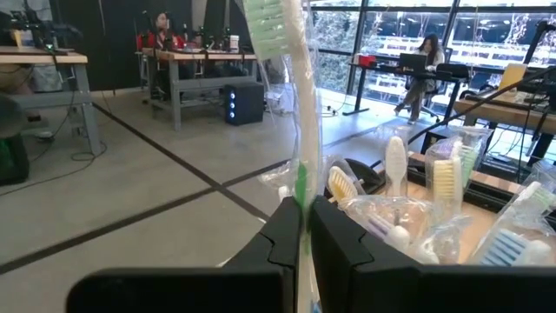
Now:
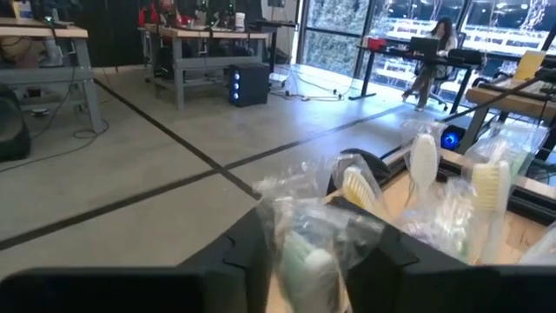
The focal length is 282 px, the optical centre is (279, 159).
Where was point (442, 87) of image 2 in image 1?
[433, 100]
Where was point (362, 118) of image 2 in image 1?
[357, 133]
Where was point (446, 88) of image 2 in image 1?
[438, 101]
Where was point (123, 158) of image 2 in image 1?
[122, 179]
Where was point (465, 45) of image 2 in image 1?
[452, 60]
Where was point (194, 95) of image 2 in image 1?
[190, 115]
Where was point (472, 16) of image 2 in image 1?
[457, 33]
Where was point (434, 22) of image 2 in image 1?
[422, 38]
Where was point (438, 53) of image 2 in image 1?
[426, 68]
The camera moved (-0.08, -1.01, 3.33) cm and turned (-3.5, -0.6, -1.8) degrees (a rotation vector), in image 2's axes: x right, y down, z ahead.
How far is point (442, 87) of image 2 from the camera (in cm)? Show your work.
Same point in image 1: (433, 100)
Lens distortion: small
Without the rotation = (433, 100) rotated by (3.5, 0.6, 1.8) degrees = (441, 86)
Disparity in x = 441 - 442 = -1 px, too small to triangulate
Depth by eye ≈ 374.2 cm
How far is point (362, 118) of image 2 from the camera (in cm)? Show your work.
Same point in image 1: (357, 133)
Lens distortion: small
Without the rotation = (357, 133) rotated by (3.5, 0.6, 1.8) degrees = (362, 118)
Disparity in x = 362 - 362 = 0 px, too small to triangulate
Depth by eye ≈ 349.9 cm
